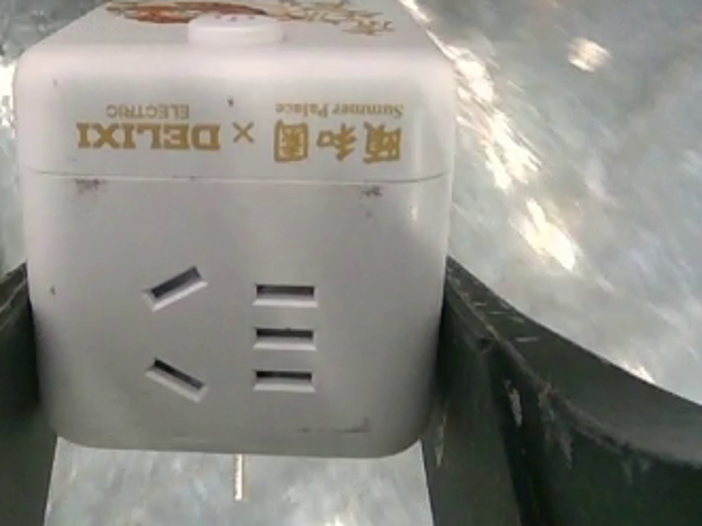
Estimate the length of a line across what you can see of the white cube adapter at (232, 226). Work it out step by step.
True size ≈ 5.4 cm
Endpoints: (25, 221), (449, 233)
Size in the image = √((449 - 25)² + (233 - 221)²) = 424 px
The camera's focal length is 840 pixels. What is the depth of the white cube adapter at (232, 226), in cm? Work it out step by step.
Depth = focal length × true size / size in the image = 840 × 5.4 / 424 = 10.7 cm
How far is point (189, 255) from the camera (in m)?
0.10
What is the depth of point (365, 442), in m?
0.11
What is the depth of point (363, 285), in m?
0.10
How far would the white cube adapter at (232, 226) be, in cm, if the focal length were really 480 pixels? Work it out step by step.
Depth = focal length × true size / size in the image = 480 × 5.4 / 424 = 6.1 cm
